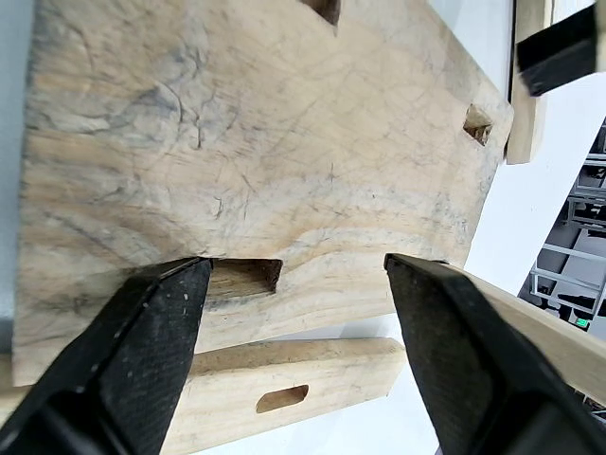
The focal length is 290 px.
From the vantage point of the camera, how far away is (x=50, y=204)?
6.6 centimetres

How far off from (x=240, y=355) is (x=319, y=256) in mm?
54

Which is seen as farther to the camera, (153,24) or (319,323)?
(319,323)

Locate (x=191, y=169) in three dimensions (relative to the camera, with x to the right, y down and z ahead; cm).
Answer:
(-3.0, -2.1, 8.0)

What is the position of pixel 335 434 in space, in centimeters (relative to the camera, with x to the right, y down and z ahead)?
(2.5, 13.0, 19.8)

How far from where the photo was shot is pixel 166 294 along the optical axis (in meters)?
0.069

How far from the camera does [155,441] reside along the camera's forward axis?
0.216 ft

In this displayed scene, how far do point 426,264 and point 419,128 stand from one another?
7.6cm

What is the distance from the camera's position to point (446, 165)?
14.9cm

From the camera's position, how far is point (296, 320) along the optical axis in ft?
0.412

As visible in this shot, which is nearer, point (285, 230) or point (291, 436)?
point (285, 230)

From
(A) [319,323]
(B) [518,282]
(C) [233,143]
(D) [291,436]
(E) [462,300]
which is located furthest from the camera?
(B) [518,282]

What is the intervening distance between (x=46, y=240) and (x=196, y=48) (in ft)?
0.191

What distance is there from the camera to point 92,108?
2.53 inches

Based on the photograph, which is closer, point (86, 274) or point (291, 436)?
point (86, 274)

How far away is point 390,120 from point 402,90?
0.49 inches

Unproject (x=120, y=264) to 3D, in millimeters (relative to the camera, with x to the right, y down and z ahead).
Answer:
(-48, 5, 77)

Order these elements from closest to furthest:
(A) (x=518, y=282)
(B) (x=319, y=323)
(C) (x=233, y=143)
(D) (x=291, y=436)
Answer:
(C) (x=233, y=143)
(B) (x=319, y=323)
(D) (x=291, y=436)
(A) (x=518, y=282)

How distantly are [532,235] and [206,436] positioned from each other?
407 millimetres

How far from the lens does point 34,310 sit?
0.231ft

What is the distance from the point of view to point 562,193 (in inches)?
15.19

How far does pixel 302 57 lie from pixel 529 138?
0.811ft

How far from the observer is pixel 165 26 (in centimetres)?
6.6
